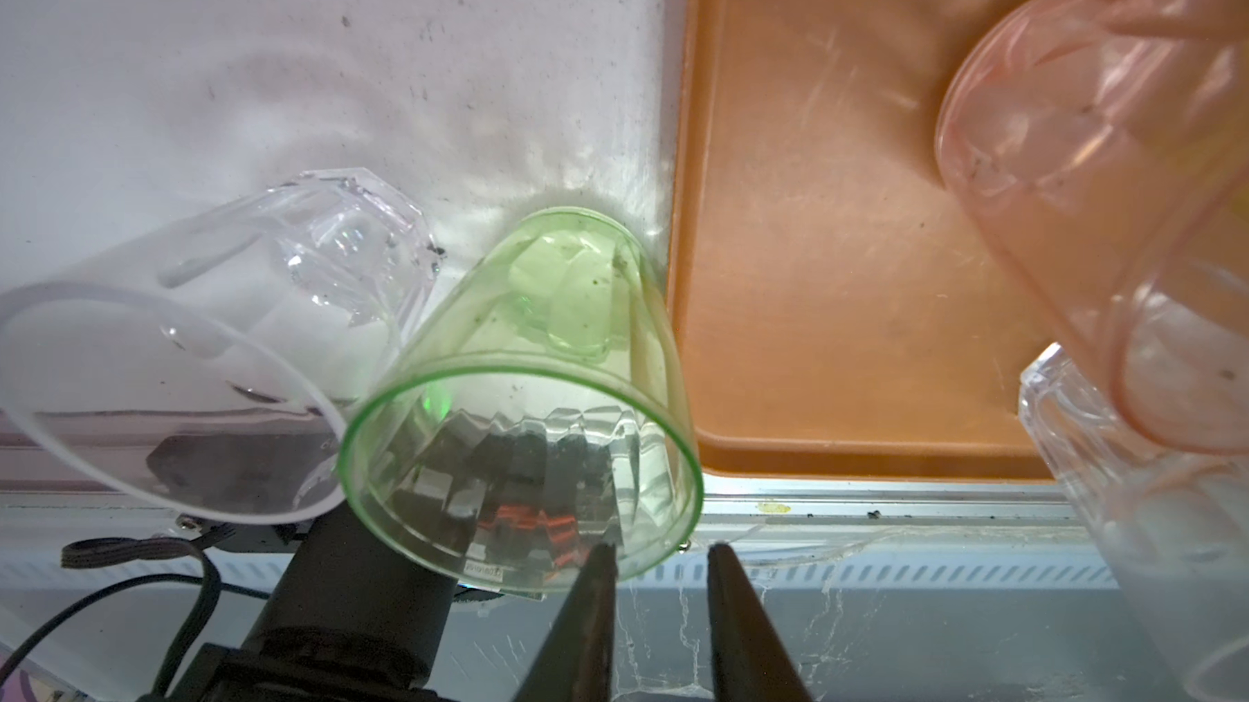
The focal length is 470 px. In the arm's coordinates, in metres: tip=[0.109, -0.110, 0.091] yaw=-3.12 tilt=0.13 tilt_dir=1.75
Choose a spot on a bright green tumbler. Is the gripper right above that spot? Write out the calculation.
Bright green tumbler: at (515, 454)
Where the gripper would land: (654, 520)
Gap right in the picture ~ -0.037 m
Gap up in the picture ~ -0.005 m (as if seen from straight overhead; perspective puts the point's pixel above the landing spot)
Picture right, in the arm's axes = (cos(yaw), sin(yaw)) = (cos(-3.12), sin(-3.12)) = (-1.000, -0.022)
Picture up, in the arm's axes = (-sin(yaw), cos(yaw)) = (0.022, -1.000)
Move = gap right * picture right + gap up * picture up = -0.037 * (-1.000, -0.022) + (-0.005) * (0.022, -1.000) = (0.037, 0.006) m
New position = tip + move = (0.109, -0.110) + (0.037, 0.006) = (0.146, -0.104) m
Distance to move = sqrt(0.037**2 + 0.006**2) = 0.037 m
Lined up (within 0.02 m)? 0.037 >= 0.02, so no
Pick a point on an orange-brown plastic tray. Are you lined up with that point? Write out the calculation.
Orange-brown plastic tray: at (857, 333)
Where the gripper would land: (654, 520)
Gap right in the picture ~ 0.076 m
Gap up in the picture ~ -0.006 m (as if seen from straight overhead; perspective puts the point's pixel above the landing spot)
Picture right, in the arm's axes = (cos(yaw), sin(yaw)) = (cos(-3.12), sin(-3.12)) = (-1.000, -0.022)
Picture up, in the arm's axes = (-sin(yaw), cos(yaw)) = (0.022, -1.000)
Move = gap right * picture right + gap up * picture up = 0.076 * (-1.000, -0.022) + (-0.006) * (0.022, -1.000) = (-0.076, 0.004) m
New position = tip + move = (0.109, -0.110) + (-0.076, 0.004) = (0.033, -0.106) m
Distance to move = sqrt((-0.076)**2 + 0.004**2) = 0.076 m
Lined up (within 0.02 m)? 0.076 >= 0.02, so no
